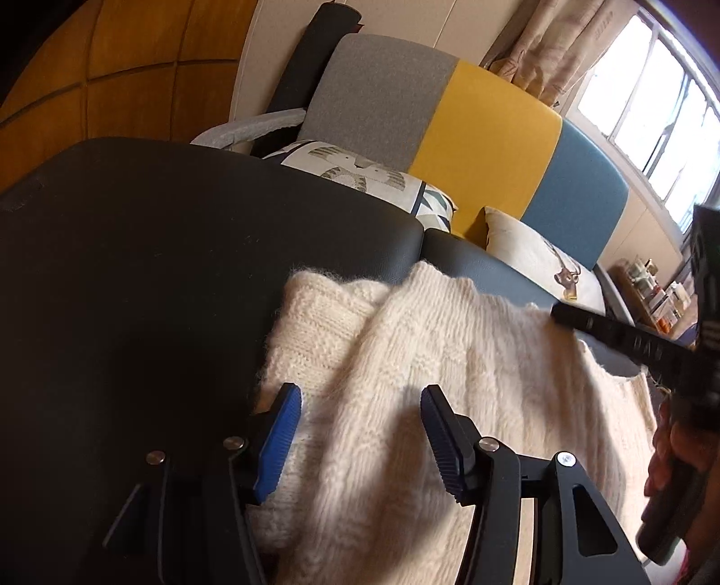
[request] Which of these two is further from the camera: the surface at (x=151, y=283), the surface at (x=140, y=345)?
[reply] the surface at (x=151, y=283)
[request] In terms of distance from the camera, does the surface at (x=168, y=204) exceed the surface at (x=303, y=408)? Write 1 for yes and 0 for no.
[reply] 1
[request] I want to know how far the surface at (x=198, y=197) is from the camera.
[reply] 241 mm
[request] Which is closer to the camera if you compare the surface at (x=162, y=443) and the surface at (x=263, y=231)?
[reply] the surface at (x=162, y=443)
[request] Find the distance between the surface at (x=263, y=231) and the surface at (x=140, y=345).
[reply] 147 mm
